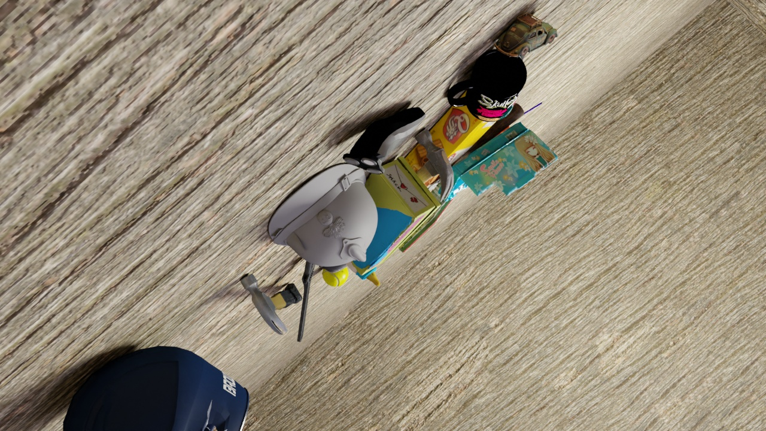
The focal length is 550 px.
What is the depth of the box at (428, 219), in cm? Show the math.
Edges: (441, 187), (399, 250)
Physical span across the view ≈ 16.2 cm
Span in the image = sqrt((441 - 399)^2 + (250 - 187)^2) = 76 px
Distance from the camera = focal length * physical span / span in the image = 550 * 16.2 / 76 = 117.2 cm
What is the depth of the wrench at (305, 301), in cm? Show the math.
Edges: (309, 262), (297, 341)
Physical span across the view ≈ 17.4 cm
Span in the image = sqrt((309 - 297)^2 + (341 - 262)^2) = 80 px
Distance from the camera = focal length * physical span / span in the image = 550 * 17.4 / 80 = 119.6 cm
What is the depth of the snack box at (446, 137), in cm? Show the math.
Edges: (488, 121), (425, 185)
Physical span across the view ≈ 17.0 cm
Span in the image = sqrt((488 - 425)^2 + (185 - 121)^2) = 90 px
Distance from the camera = focal length * physical span / span in the image = 550 * 17.0 / 90 = 103.9 cm
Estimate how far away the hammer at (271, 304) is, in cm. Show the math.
Edges: (246, 274), (285, 333)
Physical span across the view ≈ 14.1 cm
Span in the image = sqrt((285 - 246)^2 + (333 - 274)^2) = 71 px
Distance from the camera = focal length * physical span / span in the image = 550 * 14.1 / 71 = 109.2 cm
